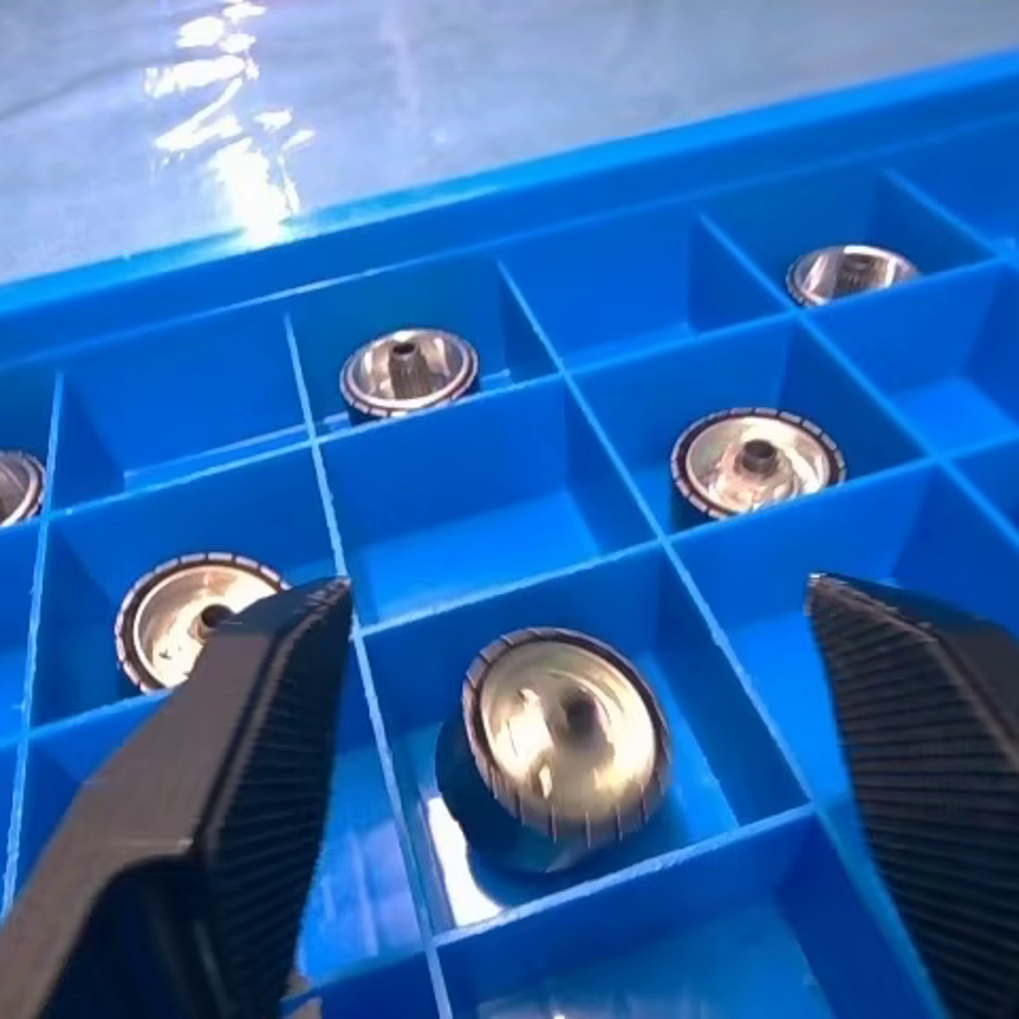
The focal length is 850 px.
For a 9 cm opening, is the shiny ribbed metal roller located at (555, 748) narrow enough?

Yes.

